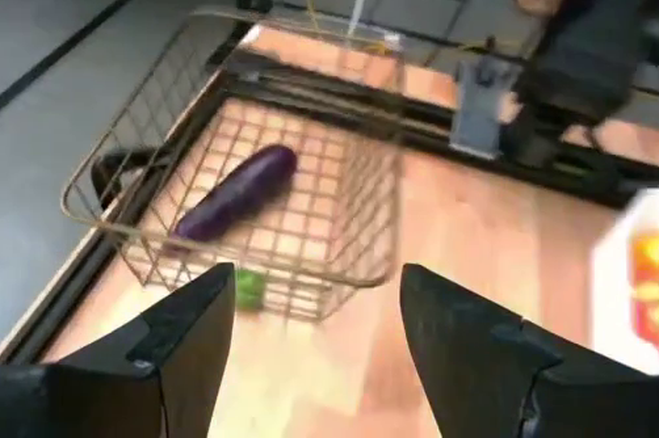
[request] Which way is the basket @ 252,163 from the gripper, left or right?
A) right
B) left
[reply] B
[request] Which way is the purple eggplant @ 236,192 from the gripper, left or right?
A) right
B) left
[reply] B
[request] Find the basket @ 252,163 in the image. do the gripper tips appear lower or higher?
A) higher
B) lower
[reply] B
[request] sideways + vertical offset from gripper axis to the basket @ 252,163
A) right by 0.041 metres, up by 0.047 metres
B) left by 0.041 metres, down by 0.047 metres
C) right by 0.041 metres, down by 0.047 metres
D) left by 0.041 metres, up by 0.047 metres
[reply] B
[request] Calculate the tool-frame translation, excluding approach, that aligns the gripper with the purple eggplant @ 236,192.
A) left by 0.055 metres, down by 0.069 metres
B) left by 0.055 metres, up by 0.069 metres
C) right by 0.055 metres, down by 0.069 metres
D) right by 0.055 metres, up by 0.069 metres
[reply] A
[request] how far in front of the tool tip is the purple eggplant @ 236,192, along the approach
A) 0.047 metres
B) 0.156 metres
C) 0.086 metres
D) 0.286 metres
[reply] D
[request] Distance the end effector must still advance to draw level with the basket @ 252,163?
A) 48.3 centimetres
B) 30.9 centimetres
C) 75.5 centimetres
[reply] B
